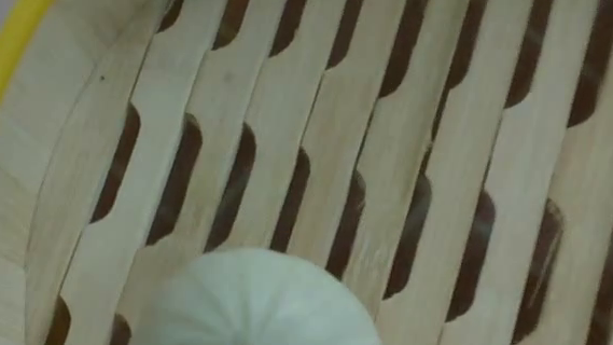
**Question:** What's the z-distance of pixel (432, 88) from the camera?
**Answer:** 0.231 meters.

**Question:** In this image, is pixel (368, 5) over 0.4 meters away from the camera? Yes or no?
**Answer:** No.

**Question:** What depth would a depth sensor at the camera report for pixel (434, 35)?
**Answer:** 0.235 meters.

**Question:** what is distance of pixel (554, 130) to the camera
**Answer:** 0.223 meters.

**Question:** If I drew a straight line from pixel (343, 42) to pixel (432, 88), how long would it be?
**Answer:** 0.024 meters.

**Question:** Camera distance of pixel (343, 42)?
**Answer:** 0.236 meters.

**Question:** At what distance from the camera does pixel (23, 321) appear?
**Answer:** 0.211 meters.

**Question:** Distance of pixel (554, 130) relative to pixel (23, 321)?
**Answer:** 0.126 meters.

